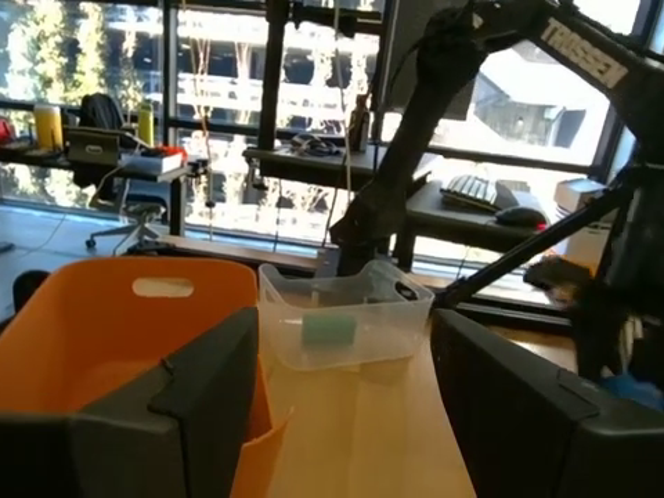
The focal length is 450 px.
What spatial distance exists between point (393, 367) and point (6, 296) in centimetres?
251.3

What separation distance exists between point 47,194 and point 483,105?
3377 mm

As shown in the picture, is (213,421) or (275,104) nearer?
(213,421)

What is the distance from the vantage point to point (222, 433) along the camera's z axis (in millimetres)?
75

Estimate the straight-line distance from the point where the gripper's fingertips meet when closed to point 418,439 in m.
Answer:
0.375

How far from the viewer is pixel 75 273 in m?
0.412

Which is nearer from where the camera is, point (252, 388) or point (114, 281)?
point (252, 388)

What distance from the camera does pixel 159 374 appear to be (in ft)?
0.229

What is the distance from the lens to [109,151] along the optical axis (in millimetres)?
1914

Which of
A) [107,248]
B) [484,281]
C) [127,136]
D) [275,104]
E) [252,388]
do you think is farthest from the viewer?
[107,248]

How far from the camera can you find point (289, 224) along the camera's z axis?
3.288 m

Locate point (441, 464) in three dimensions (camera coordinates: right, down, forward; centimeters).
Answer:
(10.0, 19.6, 41.1)

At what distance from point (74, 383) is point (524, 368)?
0.454 meters

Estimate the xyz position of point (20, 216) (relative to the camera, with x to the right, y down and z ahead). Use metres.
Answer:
(-2.535, -0.265, 3.465)

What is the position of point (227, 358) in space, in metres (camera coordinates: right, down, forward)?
(-0.018, 0.019, 0.077)

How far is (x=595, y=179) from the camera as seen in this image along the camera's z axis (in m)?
3.280

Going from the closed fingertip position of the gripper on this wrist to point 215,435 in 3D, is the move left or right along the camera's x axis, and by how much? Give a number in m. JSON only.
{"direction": "left", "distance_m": 0.023}

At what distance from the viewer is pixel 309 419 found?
44.0cm

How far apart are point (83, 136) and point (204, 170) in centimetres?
65.6

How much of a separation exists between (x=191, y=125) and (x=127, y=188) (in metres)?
0.771

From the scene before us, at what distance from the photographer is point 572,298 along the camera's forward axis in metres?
0.412

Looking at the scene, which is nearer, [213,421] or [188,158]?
[213,421]

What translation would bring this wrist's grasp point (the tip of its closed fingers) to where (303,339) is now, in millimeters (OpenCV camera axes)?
(-36, 81, 386)

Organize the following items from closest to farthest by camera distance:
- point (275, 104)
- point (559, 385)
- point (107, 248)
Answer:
point (559, 385)
point (275, 104)
point (107, 248)

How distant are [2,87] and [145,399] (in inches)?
167.33

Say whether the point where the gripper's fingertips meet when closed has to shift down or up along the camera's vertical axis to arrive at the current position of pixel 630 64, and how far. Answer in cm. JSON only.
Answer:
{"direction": "up", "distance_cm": 18.4}

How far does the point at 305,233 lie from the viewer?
3291mm
